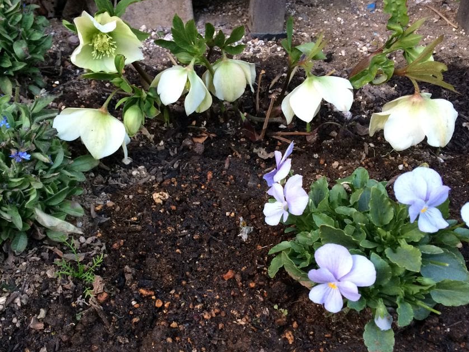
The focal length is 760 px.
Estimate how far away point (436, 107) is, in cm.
59.5
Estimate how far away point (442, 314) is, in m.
0.575
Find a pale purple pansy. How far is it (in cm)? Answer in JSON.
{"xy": [339, 276], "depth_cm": 49.1}
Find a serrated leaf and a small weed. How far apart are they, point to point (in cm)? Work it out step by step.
Serrated leaf: pixel (454, 293), depth ≈ 52.6 cm
Small weed: pixel (79, 268), depth ≈ 61.6 cm
Offset in the image plane ≈ 27.1 cm
Depth offset = 61.6 - 52.6 = 9.0 cm
Distance = √(offset in the image plane² + depth offset²) = √(27.1² + 9.0²) = 28.6 cm
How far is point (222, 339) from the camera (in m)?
0.582
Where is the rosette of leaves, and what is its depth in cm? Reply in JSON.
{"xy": [385, 246], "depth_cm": 53.5}
